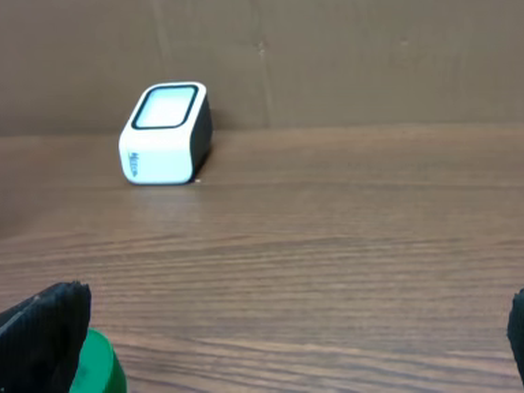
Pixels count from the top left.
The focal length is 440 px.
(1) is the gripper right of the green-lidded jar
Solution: Yes
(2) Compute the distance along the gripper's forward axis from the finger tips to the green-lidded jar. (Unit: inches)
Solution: 2.7 inches
